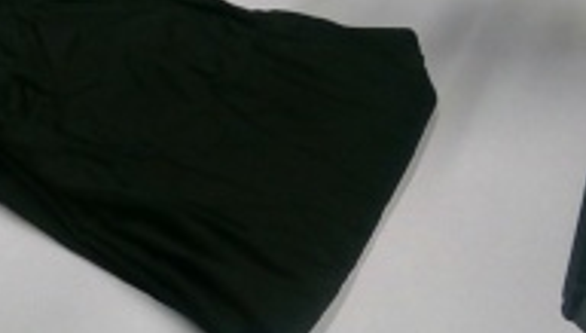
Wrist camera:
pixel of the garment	x=163, y=129
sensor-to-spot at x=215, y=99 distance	34.6 cm.
